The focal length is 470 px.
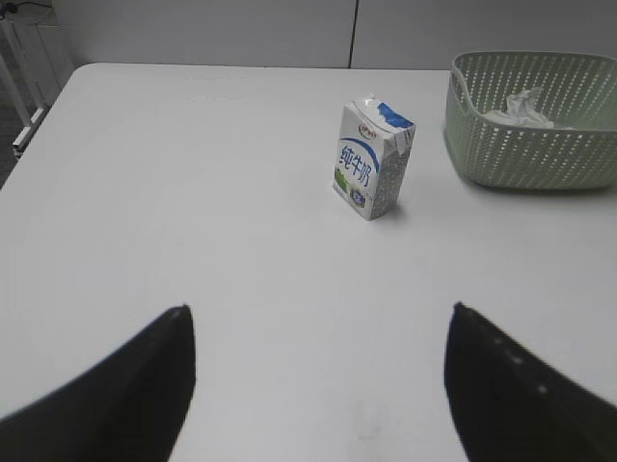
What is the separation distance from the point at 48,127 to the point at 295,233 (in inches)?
13.33

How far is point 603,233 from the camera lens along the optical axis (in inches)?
19.44

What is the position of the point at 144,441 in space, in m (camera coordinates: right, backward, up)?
(-0.031, -0.090, -0.042)

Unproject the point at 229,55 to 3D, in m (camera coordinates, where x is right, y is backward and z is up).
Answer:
(-0.123, -0.716, 0.244)

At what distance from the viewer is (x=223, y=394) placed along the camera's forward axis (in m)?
0.35

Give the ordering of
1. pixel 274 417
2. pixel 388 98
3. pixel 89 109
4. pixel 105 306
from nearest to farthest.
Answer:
1. pixel 274 417
2. pixel 105 306
3. pixel 89 109
4. pixel 388 98

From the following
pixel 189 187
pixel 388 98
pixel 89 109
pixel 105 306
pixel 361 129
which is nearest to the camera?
pixel 105 306

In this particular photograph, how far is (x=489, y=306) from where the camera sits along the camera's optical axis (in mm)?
418

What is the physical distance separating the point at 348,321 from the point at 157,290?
6.56 inches

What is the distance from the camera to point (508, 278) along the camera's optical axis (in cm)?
44.3

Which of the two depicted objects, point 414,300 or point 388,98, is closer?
point 414,300

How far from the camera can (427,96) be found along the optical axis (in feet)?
2.22

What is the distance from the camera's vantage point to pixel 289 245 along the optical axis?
17.97 inches

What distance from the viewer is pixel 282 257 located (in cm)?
44.5

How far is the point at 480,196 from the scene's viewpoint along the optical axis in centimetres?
52.4

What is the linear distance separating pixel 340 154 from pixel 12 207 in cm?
33.1

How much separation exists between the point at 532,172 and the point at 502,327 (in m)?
0.18

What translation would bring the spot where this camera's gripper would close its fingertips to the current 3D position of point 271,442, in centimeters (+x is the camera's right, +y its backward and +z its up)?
(-3.0, -20.6, -12.2)

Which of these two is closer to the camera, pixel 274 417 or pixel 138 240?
pixel 274 417

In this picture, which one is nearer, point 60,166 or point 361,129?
point 361,129

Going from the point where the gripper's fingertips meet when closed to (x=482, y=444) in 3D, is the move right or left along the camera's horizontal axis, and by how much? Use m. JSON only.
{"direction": "right", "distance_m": 0.033}

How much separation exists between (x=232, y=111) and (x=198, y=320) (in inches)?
12.67

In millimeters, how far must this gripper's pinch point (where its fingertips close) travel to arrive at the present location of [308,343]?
271

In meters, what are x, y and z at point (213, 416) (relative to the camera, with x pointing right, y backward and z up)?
(-0.069, -0.336, -0.141)

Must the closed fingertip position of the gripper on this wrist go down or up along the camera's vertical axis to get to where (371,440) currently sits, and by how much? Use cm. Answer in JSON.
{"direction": "down", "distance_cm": 12.2}

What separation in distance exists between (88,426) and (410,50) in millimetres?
747

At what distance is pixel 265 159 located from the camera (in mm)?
551
